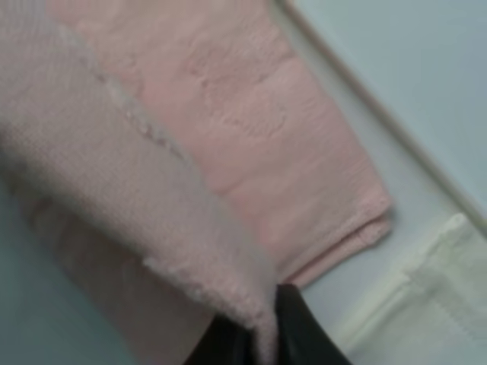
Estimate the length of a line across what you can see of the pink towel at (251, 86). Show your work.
Actual span ≈ 6.3 cm
Edges: (183, 145), (292, 52)
Apparent span = sqrt((292 - 183)^2 + (145 - 52)^2) = 143 px
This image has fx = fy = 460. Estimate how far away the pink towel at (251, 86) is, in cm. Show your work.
Depth = focal length * actual span / apparent span = 460 * 6.3 / 143 = 20.3 cm
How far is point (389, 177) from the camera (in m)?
0.211
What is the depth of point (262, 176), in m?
0.194
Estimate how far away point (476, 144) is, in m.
0.220
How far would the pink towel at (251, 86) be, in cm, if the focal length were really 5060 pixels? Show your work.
Depth = focal length * actual span / apparent span = 5060 * 6.3 / 143 = 222.9 cm
